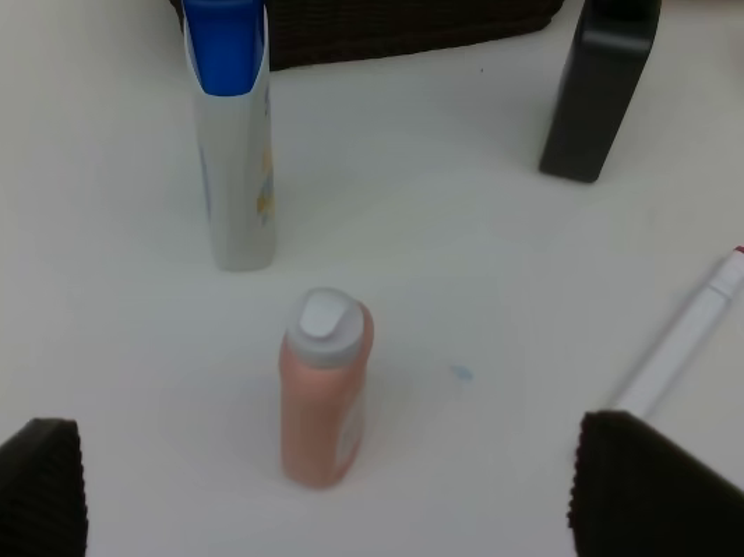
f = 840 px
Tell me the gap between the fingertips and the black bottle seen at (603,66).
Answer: 34.4 centimeters
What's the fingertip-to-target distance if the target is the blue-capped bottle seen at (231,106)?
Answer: 24.0 centimeters
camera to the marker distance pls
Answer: 42.6 centimeters
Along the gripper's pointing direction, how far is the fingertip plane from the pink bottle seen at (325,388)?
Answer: 16.2 centimeters
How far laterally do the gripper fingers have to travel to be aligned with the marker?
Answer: Right by 18.7 centimeters
